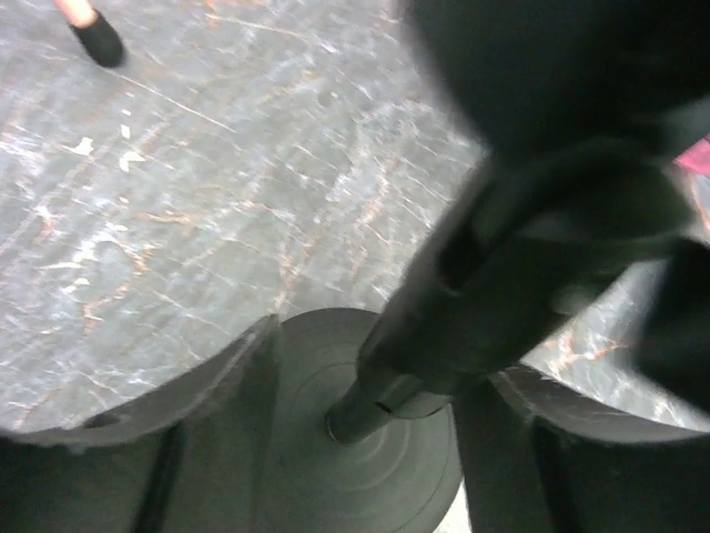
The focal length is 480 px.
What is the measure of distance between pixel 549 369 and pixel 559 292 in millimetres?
207

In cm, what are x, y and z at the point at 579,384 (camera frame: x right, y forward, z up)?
(11.7, 24.5, -6.2)

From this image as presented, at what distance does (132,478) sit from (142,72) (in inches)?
10.88

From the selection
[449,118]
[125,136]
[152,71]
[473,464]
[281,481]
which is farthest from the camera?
[449,118]

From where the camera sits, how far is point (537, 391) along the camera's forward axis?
0.088 m

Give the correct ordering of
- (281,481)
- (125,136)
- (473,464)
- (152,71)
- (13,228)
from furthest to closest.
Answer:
(152,71), (125,136), (13,228), (281,481), (473,464)

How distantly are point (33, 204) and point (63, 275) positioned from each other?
0.136 feet

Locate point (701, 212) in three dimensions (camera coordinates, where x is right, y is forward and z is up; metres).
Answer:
(0.234, 0.314, 0.036)

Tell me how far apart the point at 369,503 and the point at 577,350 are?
0.138 metres

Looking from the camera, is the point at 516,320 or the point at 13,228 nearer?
the point at 516,320

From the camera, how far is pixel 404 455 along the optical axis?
0.209 m

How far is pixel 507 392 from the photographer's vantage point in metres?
0.088

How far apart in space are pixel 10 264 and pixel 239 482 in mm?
182

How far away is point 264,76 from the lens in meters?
0.293

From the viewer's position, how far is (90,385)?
0.205m

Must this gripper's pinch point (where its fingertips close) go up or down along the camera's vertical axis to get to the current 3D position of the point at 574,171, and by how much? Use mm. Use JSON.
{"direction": "up", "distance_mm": 29}

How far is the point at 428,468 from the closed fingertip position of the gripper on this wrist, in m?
0.098

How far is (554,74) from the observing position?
4.6cm

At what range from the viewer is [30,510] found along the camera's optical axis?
0.148ft

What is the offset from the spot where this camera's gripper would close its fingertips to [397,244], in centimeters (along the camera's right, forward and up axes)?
(2.0, 11.1, 3.1)

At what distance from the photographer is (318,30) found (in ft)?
1.043

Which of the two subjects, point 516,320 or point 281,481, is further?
point 281,481

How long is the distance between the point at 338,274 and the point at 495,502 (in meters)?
0.164

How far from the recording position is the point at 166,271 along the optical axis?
23.1 centimetres

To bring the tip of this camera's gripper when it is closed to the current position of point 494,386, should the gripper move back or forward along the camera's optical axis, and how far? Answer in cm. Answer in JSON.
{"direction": "back", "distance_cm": 5.7}

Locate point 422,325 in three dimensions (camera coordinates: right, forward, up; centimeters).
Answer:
(1.2, 8.3, -1.0)

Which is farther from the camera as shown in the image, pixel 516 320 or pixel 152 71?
pixel 152 71
